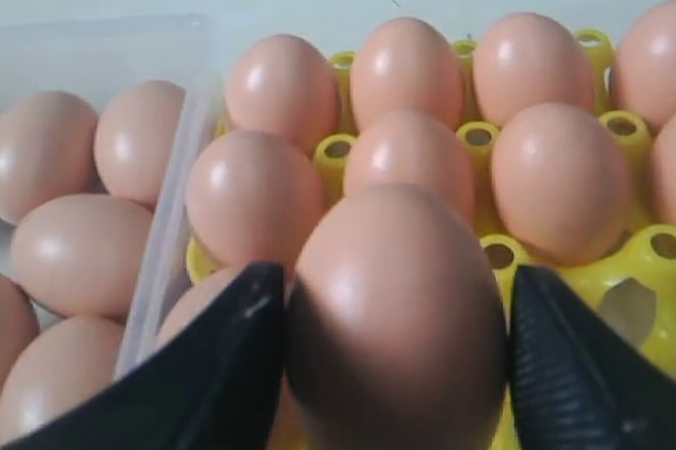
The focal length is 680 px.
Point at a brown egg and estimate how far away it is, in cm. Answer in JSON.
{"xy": [421, 342], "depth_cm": 8.9}
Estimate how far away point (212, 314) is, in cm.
9.4
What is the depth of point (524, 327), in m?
0.107
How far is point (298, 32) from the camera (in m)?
0.341
